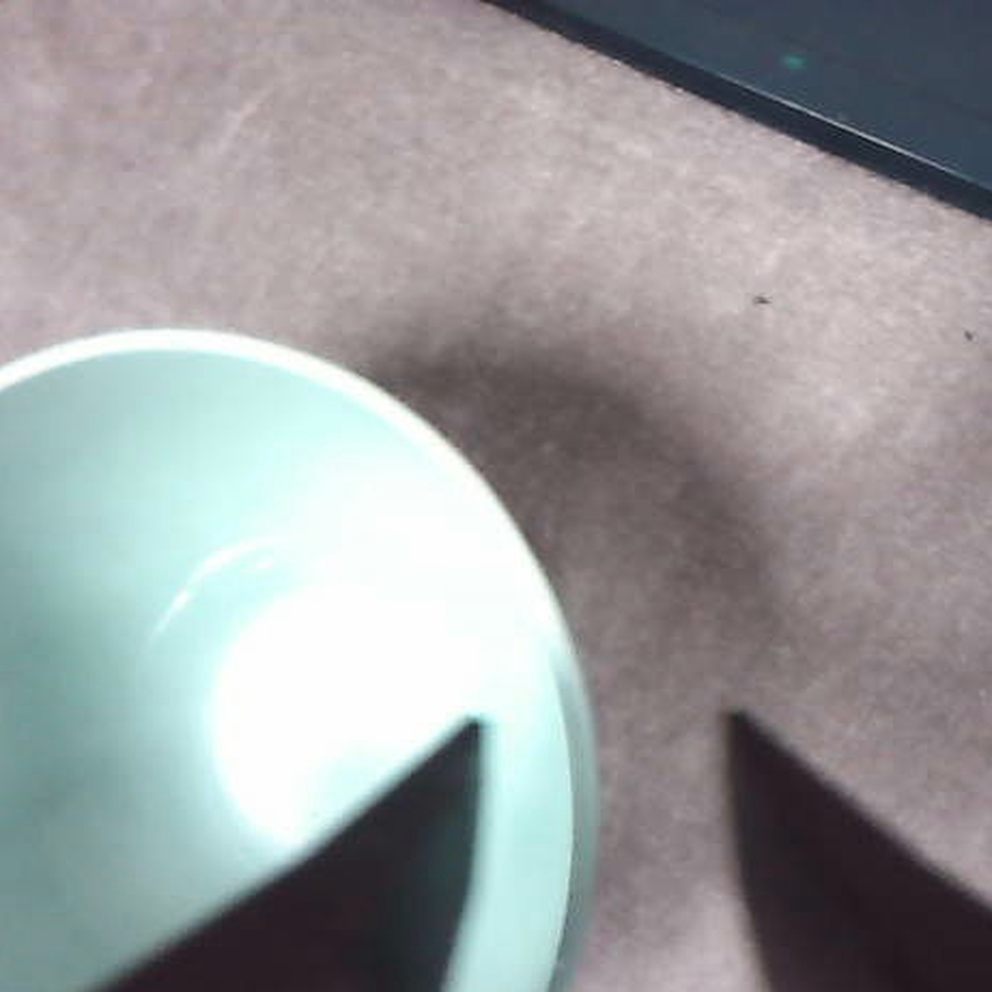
Input: For alignment with the bowl near (153, 711), is a rightward move of the end effector required? Write 1 for yes and 0 for no.
Output: 0
